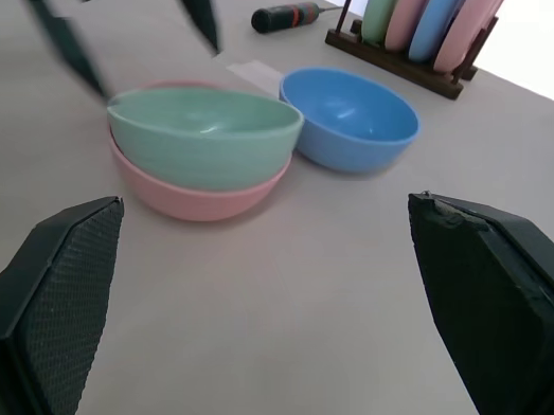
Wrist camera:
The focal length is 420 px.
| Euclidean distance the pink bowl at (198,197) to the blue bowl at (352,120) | 23.1 centimeters |
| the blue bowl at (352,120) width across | 11.3 centimeters |
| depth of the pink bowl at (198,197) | 26.5 centimeters |
